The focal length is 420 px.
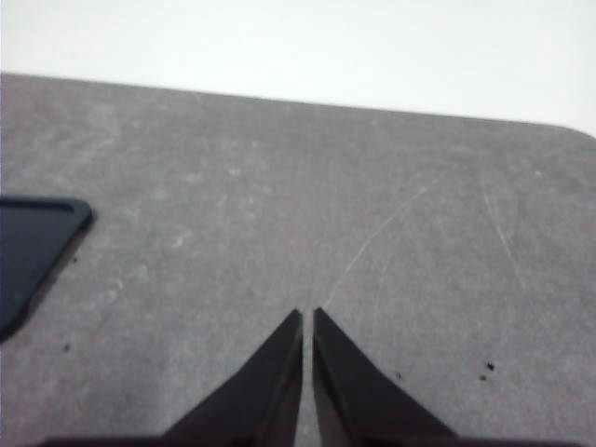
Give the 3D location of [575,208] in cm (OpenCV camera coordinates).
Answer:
(29.9, -1.6, 46.7)

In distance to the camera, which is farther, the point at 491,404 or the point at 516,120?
the point at 516,120

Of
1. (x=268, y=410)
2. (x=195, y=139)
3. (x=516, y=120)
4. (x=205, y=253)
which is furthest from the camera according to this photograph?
(x=516, y=120)

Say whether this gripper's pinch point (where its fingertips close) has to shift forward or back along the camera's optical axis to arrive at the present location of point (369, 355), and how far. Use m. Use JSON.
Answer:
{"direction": "forward", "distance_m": 0.141}

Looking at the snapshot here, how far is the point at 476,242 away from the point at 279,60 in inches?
16.88

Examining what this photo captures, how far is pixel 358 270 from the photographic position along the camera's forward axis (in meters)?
0.334

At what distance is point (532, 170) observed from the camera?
0.543 m

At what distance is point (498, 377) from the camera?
260mm

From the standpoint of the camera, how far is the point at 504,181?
0.505m

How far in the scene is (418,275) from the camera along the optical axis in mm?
337

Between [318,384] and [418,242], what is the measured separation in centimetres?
29.0

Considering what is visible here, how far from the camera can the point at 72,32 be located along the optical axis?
2.063 ft

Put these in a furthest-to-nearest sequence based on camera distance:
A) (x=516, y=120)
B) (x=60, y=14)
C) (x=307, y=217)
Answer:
(x=516, y=120) → (x=60, y=14) → (x=307, y=217)

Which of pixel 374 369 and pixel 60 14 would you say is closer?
pixel 374 369

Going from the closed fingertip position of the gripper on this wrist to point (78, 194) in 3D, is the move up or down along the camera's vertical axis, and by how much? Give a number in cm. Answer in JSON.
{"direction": "up", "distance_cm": 5.5}

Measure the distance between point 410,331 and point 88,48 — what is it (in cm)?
63.4

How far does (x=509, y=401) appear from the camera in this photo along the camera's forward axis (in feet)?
0.810

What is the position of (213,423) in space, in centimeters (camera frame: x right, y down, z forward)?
(-1.5, 3.3, 7.0)

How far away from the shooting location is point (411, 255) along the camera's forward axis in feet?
1.177

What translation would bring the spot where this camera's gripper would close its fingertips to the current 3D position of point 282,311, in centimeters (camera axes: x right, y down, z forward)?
(-1.7, 3.1, 16.4)

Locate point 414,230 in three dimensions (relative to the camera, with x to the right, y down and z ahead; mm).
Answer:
(102, 7, 392)

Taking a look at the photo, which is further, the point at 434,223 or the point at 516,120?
the point at 516,120

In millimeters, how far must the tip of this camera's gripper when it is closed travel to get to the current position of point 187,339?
161

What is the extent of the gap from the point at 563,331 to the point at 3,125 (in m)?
0.598

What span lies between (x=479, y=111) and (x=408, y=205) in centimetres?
36.6

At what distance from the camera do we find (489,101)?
2.273ft

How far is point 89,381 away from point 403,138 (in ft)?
1.613
